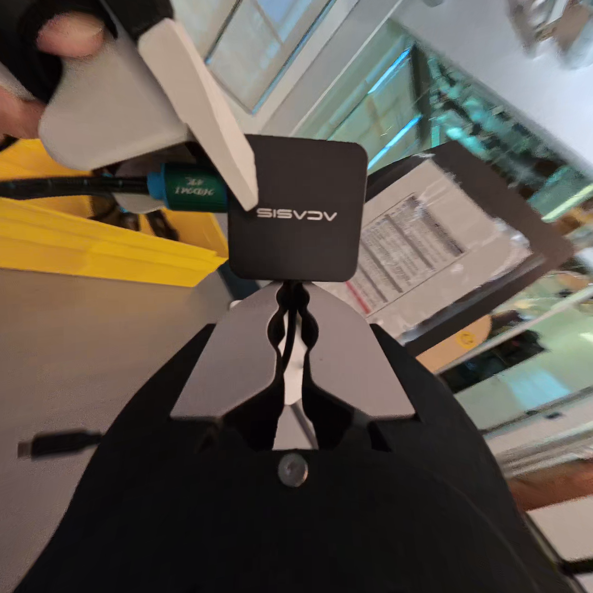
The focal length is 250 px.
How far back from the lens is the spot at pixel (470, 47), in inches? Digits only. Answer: 88
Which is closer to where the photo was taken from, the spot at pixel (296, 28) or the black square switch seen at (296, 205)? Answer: black square switch seen at (296, 205)
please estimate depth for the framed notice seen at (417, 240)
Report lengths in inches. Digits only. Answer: 15
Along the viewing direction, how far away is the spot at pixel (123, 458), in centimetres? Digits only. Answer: 6
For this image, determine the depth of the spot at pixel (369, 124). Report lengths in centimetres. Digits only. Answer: 427
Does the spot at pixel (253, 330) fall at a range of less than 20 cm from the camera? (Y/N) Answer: Y.
